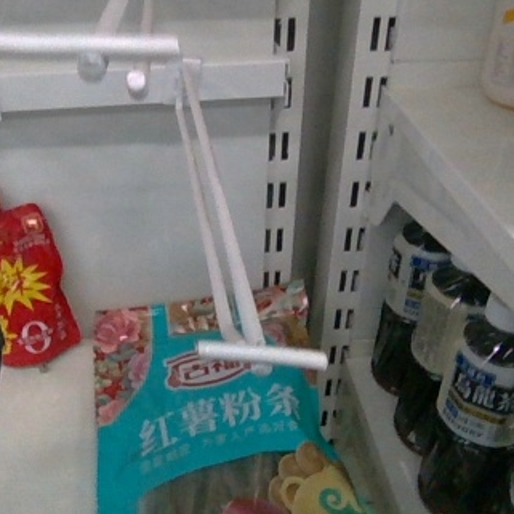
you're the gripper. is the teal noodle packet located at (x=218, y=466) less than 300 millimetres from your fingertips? No.
